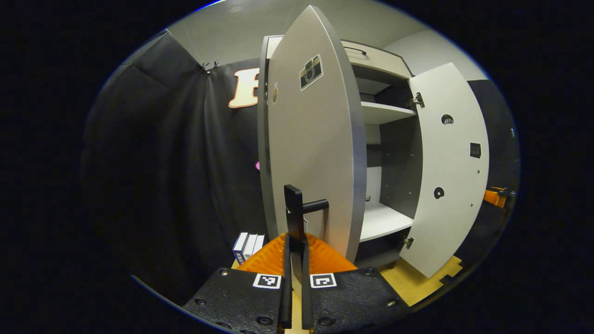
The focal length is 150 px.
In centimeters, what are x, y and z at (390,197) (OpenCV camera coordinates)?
(38.2, 13.1, 50.4)

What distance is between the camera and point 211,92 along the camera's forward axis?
63.4 centimetres

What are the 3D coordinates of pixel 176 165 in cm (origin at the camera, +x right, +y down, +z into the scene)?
(-56.9, -2.1, 53.2)

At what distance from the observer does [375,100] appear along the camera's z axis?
480 mm

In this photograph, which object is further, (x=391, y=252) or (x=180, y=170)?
(x=180, y=170)

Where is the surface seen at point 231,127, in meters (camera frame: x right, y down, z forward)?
(-0.323, -0.236, 0.655)

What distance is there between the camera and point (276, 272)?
72mm

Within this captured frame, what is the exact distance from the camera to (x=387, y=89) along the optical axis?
0.365 meters

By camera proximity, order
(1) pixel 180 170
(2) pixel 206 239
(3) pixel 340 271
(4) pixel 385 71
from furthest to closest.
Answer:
(2) pixel 206 239 > (1) pixel 180 170 > (4) pixel 385 71 > (3) pixel 340 271

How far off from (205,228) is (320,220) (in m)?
0.811

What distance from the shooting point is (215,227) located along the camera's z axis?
717 millimetres

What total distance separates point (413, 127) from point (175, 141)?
94.6 centimetres

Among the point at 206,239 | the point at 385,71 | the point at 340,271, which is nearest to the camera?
the point at 340,271

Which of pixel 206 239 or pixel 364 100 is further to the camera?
pixel 206 239

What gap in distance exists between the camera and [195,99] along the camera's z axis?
2.020 feet

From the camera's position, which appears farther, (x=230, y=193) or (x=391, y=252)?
(x=230, y=193)

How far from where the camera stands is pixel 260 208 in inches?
27.31

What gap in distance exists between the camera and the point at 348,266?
7.6 cm

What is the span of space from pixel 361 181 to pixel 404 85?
436mm

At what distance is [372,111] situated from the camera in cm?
29.8

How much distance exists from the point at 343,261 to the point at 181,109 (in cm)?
89.2

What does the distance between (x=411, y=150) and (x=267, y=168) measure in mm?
432

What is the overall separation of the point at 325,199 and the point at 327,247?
2.00 inches
